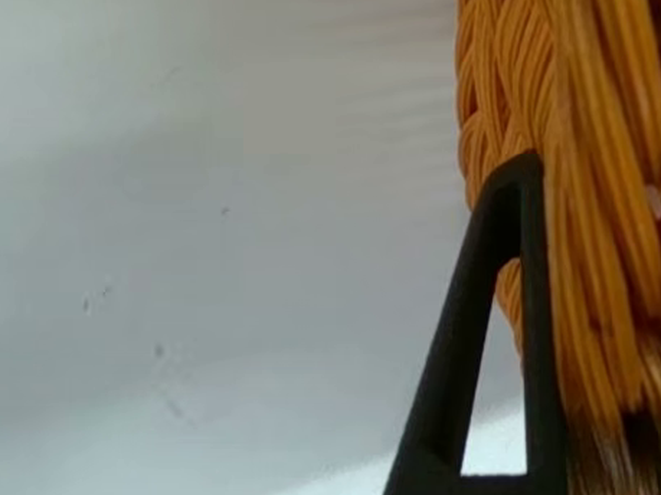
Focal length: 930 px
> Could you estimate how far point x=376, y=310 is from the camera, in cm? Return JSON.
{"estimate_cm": 22.8}
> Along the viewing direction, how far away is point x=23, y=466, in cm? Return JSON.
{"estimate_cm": 22.1}
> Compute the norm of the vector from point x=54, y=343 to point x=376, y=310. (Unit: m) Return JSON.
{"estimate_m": 0.070}
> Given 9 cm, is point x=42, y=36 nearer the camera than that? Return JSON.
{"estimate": false}
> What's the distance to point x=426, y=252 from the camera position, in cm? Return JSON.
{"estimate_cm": 22.4}
